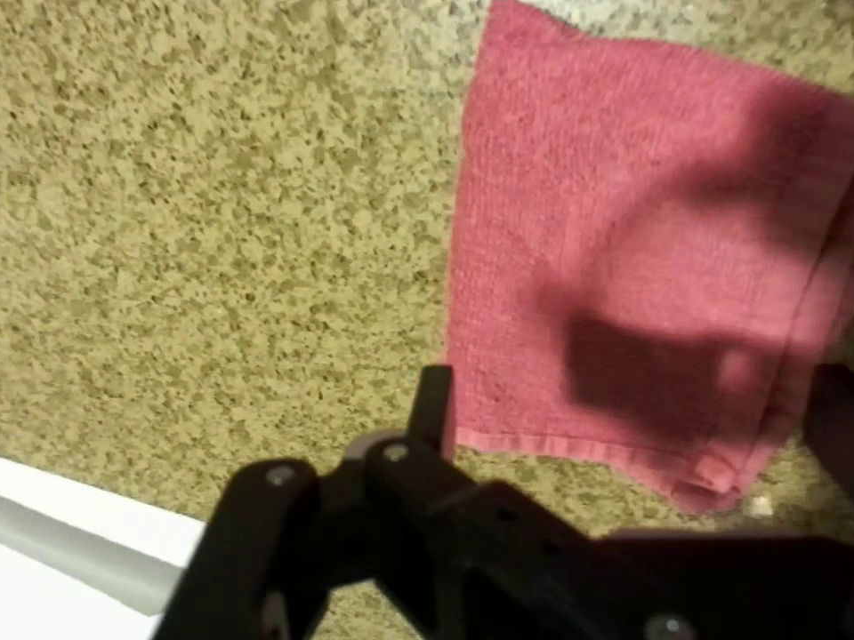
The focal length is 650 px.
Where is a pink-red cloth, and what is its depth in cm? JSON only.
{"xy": [688, 220], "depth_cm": 21.4}
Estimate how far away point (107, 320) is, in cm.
32.1
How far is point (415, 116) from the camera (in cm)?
23.9
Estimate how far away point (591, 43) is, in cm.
20.8
